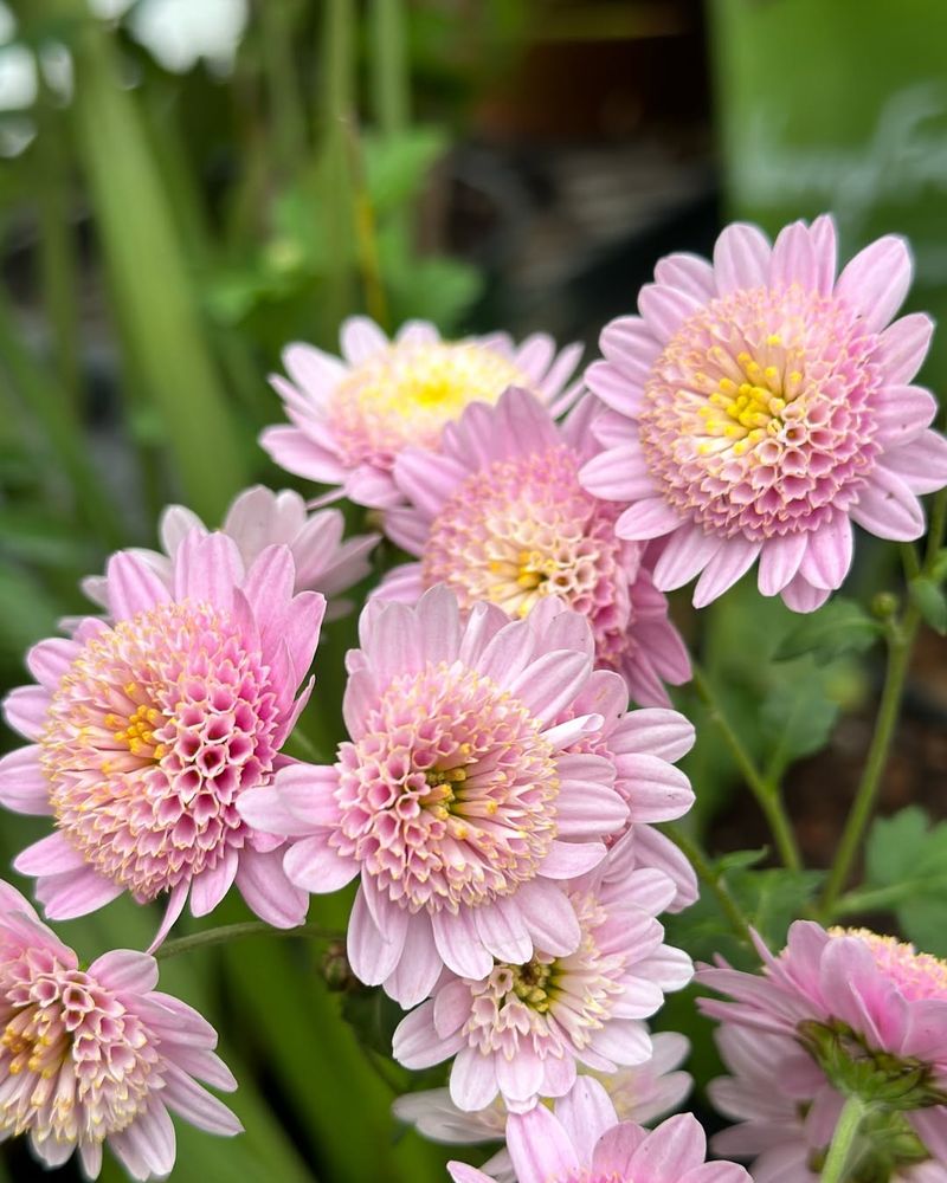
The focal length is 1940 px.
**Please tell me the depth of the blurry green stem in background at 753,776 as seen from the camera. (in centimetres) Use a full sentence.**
The range from the camera to the blurry green stem in background at 753,776 is 27.3 cm.

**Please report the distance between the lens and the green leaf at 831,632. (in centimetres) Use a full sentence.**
Seen from the camera, the green leaf at 831,632 lies at a depth of 26.7 cm.

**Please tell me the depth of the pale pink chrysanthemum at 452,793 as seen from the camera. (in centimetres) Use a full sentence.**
The distance between the lens and the pale pink chrysanthemum at 452,793 is 23.2 cm.

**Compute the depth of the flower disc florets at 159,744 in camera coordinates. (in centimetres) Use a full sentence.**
The distance from the camera to the flower disc florets at 159,744 is 23.9 cm.

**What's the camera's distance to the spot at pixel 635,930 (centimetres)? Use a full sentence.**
The spot at pixel 635,930 appears at a camera distance of 23.4 cm.

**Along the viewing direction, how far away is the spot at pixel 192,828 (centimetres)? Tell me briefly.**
The depth of the spot at pixel 192,828 is 23.3 cm.

